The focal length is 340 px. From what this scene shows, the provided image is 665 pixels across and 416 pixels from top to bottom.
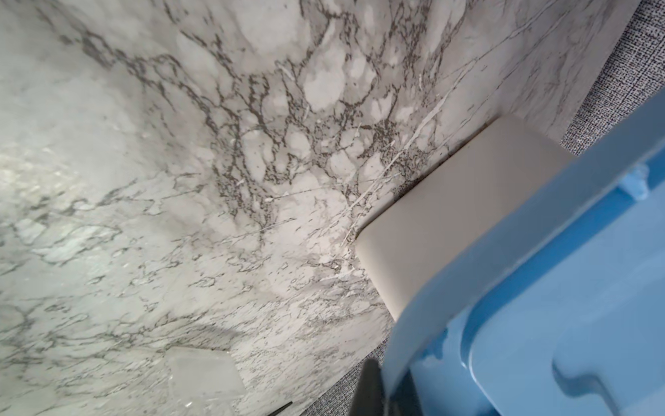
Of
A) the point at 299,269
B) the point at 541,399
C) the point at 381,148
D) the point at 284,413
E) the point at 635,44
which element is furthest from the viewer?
the point at 284,413

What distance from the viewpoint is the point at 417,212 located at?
266mm

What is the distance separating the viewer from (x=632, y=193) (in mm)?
81

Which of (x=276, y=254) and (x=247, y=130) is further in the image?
(x=276, y=254)

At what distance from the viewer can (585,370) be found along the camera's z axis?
0.106 metres

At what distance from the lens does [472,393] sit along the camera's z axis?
11.1 cm

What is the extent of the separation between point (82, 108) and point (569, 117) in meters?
0.529

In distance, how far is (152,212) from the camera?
153 mm

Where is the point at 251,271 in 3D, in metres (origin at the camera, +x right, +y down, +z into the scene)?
(-0.052, 0.039, 0.235)

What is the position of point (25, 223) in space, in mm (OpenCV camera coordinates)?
(-101, 4, 128)

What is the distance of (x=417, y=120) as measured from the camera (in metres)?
0.214

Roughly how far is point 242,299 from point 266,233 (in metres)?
0.069

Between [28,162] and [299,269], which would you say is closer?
[28,162]

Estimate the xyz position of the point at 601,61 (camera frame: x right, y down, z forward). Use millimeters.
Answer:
(312, -159, 339)

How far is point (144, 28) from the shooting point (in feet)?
0.332

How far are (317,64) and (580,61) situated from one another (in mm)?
316

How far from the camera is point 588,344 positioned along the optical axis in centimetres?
10.2

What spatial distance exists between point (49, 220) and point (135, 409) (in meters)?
0.206

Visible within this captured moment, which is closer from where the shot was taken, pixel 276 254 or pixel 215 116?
pixel 215 116

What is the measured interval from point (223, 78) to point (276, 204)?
84 mm

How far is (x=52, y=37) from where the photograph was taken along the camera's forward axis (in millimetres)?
94

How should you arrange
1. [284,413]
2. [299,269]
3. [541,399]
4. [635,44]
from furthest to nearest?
[284,413]
[635,44]
[299,269]
[541,399]

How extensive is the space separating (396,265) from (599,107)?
0.442 meters
